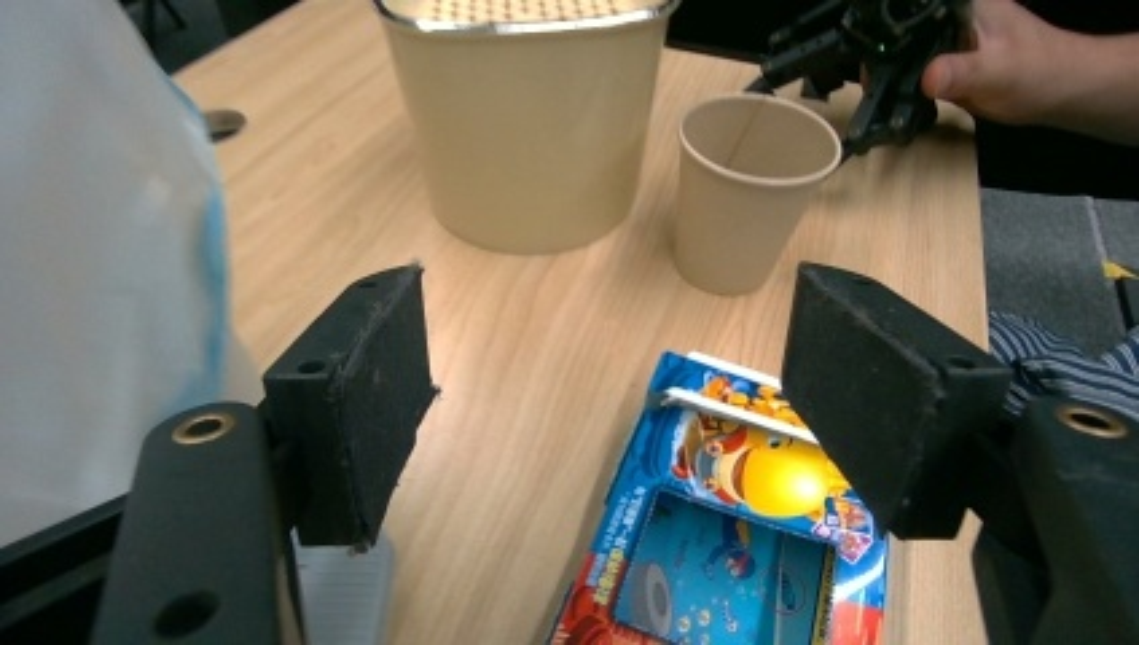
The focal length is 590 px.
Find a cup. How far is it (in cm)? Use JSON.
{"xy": [761, 149], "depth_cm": 30.8}
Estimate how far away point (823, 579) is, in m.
0.210
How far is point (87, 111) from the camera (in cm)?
8.7
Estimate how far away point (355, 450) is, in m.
0.079
